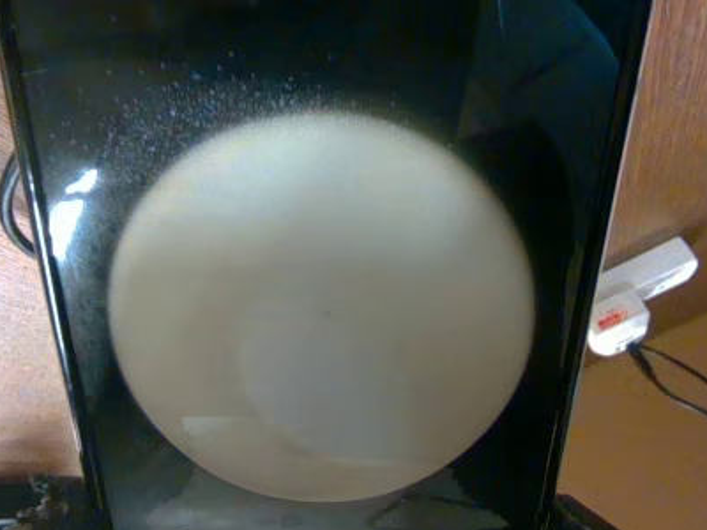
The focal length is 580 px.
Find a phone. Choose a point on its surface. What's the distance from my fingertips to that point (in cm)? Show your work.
Where the fingertips would meet: pixel (325, 522), depth ~ 9.5 cm
Phone: pixel (136, 76), depth ~ 6.6 cm
Ahead = object depth - fingertip depth = 6.6 - 9.5 = -2.9 cm
Right of the fingertips ~ -2.2 cm
Down from the fingertips ~ -6.2 cm
Total distance = sqrt(ahead**2 + right**2 + down**2) = sqrt((-2.9)**2 + (-2.2)**2 + (-6.2)**2) = 7.2 cm
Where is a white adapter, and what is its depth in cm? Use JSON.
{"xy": [661, 267], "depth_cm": 47.5}
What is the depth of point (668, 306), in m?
0.69
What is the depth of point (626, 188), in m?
0.36
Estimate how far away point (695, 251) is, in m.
0.53
